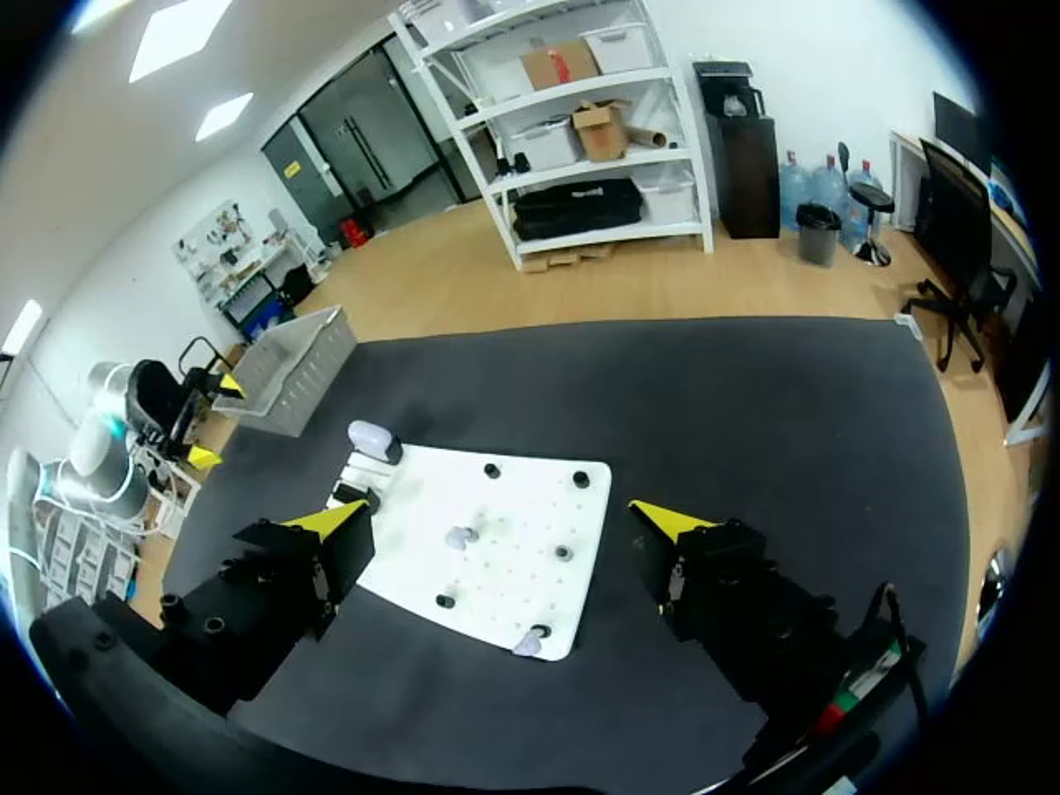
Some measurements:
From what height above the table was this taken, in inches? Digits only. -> 10.2
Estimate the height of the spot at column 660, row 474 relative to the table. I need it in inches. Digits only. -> 0.0
